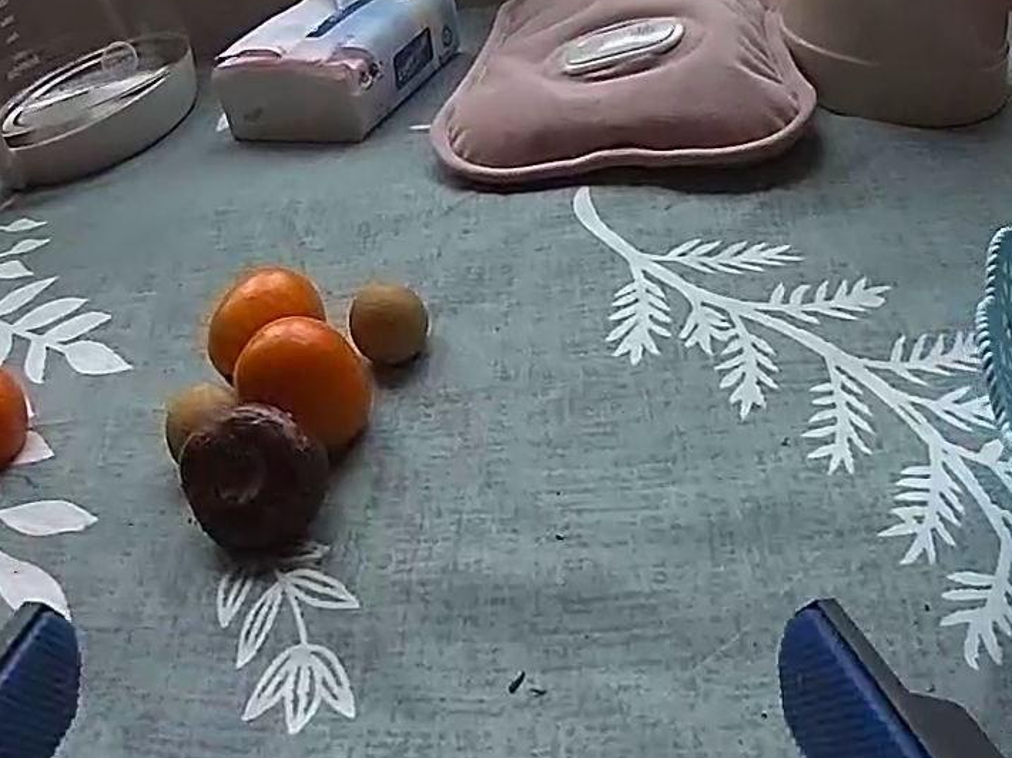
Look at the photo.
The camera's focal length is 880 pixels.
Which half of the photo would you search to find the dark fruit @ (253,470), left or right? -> left
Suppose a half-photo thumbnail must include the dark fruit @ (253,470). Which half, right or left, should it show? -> left
